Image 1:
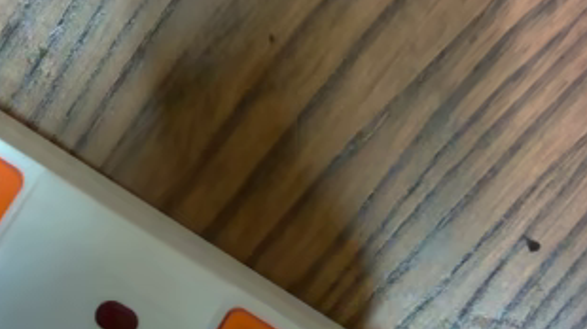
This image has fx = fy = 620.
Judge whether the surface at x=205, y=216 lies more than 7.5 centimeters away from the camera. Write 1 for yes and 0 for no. 1
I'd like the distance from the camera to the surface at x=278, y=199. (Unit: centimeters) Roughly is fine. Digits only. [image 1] 12
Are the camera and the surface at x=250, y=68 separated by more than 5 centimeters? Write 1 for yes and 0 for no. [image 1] 1
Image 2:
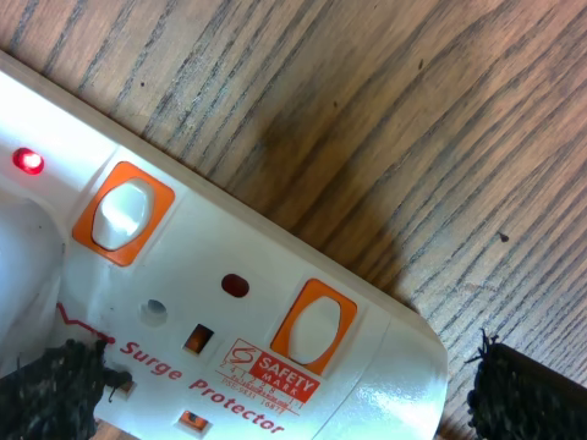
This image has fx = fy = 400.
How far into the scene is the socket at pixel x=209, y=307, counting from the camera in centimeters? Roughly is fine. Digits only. 10
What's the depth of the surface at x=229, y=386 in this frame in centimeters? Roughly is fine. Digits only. 10
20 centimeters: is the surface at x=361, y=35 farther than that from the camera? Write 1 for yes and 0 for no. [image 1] 0
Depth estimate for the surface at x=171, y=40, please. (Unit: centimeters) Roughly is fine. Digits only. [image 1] 11
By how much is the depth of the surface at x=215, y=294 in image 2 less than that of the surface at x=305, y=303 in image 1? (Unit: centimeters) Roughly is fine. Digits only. 2
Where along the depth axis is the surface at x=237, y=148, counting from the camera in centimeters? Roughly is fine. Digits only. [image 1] 12
